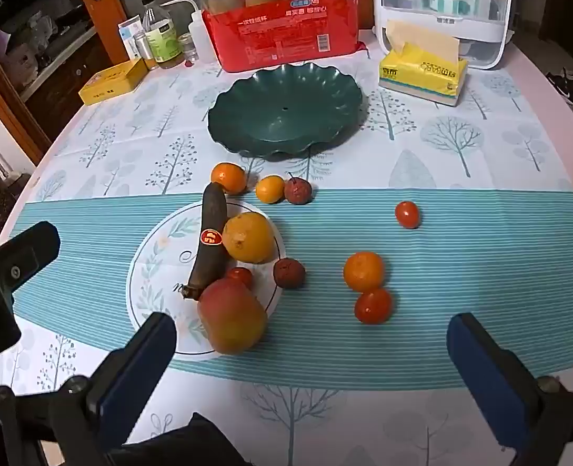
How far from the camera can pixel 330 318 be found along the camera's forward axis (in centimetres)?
30.2

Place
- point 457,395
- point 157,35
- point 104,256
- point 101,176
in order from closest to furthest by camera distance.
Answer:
point 457,395, point 104,256, point 101,176, point 157,35

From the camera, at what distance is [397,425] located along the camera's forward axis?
23.3 centimetres

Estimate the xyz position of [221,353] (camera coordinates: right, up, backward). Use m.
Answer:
(-0.061, -0.109, -0.275)

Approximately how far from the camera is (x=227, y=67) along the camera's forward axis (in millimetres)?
591

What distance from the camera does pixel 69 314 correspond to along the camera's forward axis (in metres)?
0.360

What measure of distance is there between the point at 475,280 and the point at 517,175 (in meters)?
0.179

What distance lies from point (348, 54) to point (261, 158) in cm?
33.0

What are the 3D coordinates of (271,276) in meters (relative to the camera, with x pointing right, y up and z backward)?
(-0.016, -0.046, -0.339)

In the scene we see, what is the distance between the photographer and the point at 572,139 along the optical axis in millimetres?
354

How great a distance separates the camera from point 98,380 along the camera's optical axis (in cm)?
7.3

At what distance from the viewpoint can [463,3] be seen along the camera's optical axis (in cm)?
38.8

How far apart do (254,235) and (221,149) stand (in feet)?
0.674

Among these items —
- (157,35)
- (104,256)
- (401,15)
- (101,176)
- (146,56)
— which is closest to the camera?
(104,256)

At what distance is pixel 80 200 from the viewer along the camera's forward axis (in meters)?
0.483

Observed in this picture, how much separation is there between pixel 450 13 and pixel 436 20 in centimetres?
3.1

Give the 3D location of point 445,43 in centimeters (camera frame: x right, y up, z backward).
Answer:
(26.4, 31.9, -42.3)

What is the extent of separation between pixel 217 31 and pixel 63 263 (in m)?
0.484

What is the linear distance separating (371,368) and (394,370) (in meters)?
0.022

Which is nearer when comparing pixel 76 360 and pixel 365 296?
pixel 365 296

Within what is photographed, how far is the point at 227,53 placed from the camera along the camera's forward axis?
55.6 cm

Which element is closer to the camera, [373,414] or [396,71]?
[373,414]

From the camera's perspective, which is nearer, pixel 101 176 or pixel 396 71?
pixel 396 71
